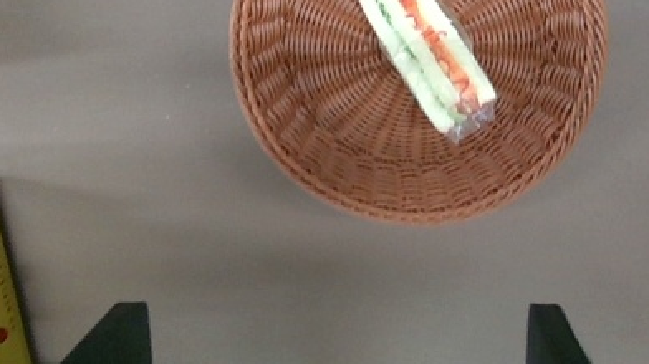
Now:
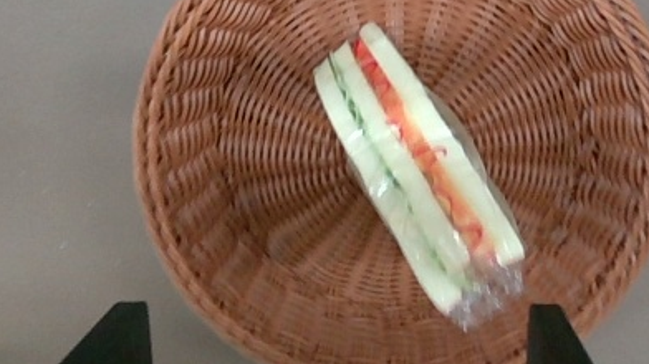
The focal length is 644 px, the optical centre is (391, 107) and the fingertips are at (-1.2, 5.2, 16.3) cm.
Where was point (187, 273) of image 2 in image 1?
[265, 127]
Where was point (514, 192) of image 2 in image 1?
[496, 77]
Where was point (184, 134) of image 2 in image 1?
[263, 30]
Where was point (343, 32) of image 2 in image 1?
out of view
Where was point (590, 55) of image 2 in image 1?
out of view
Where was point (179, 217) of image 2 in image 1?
[259, 88]
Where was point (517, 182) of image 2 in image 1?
[498, 70]
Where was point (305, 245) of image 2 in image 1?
[345, 115]
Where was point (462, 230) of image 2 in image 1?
[455, 82]
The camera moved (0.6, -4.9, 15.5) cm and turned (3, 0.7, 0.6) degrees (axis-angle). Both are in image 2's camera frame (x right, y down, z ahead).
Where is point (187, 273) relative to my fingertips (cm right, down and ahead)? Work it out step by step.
Match in image 1: (265, 127)
Lens distortion: small
With the camera's turn undone = (265, 127) rotated by (-3, -0.7, -0.6) degrees = (257, 162)
Disparity in y = 162 - 273 = -111 px
Pixels from centre = 162 - 107 = 55 px
Depth = (focal length · move down - pixels from centre · move ahead) / disparity = (644 · (-4.9) - 55 · 15.5) / (-111) = (-3155.6 - 852.5) / (-111) = -4008.1 / (-111) = 36.1 cm
Right of the camera = (x - centre x) · depth / focal length = (187 - 391) · 36.1 / 644 = -11.4 cm
Down from the camera = (y - centre y) · depth / focal length = (273 - 107) · 36.1 / 644 = 9.3 cm
From the fingertips = (right, down, depth) - fingertips = (-11.4, 9.3, 36.1) - (-1.2, 5.2, 16.3) = (-10.2, 4.1, 19.8) cm
Would the fingertips close on that exact spot? no
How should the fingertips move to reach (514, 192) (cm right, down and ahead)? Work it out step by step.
Match in image 1: (496, 77)
Lens distortion: small
With the camera's turn undone = (496, 77) rotated by (-3, -0.7, -0.6) degrees = (488, 110)
Disparity in y = 110 - 192 = -82 px
Pixels from centre = 110 - 107 = 3 px
Depth = (focal length · move down - pixels from centre · move ahead) / disparity = (644 · (-4.9) - 3 · 15.5) / (-82) = (-3155.6 - 46.5) / (-82) = -3202.1 / (-82) = 39.0 cm
Right of the camera = (x - centre x) · depth / focal length = (514 - 391) · 39.0 / 644 = 7.4 cm
Down from the camera = (y - centre y) · depth / focal length = (192 - 107) · 39.0 / 644 = 5.1 cm
From the fingertips = (right, down, depth) - fingertips = (7.4, 5.1, 39.0) - (-1.2, 5.2, 16.3) = (8.6, -0.1, 22.7) cm
Would the fingertips close on that exact spot? no
